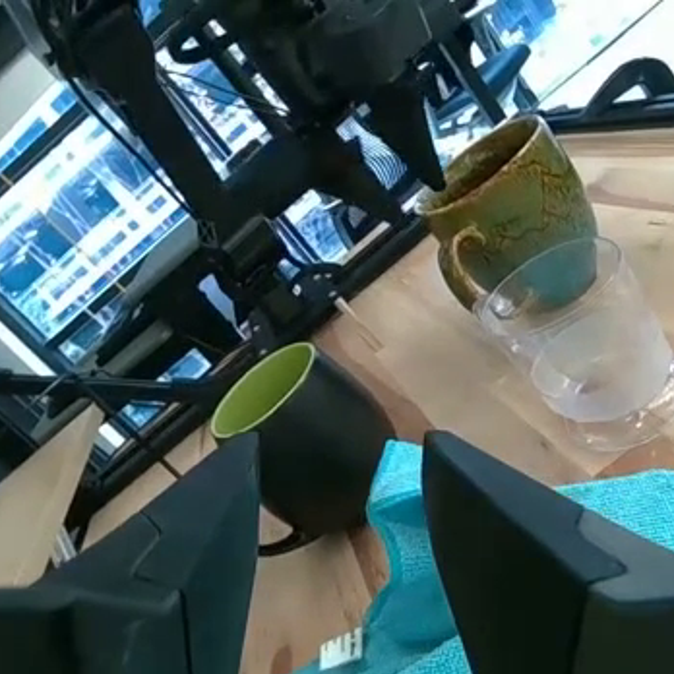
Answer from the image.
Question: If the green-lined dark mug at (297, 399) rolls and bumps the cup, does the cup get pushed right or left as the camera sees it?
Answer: right

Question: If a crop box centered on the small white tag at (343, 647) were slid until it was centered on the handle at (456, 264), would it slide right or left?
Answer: right

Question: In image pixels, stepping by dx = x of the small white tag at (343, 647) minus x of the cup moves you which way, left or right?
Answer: left

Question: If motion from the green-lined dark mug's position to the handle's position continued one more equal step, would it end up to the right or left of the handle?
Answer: right

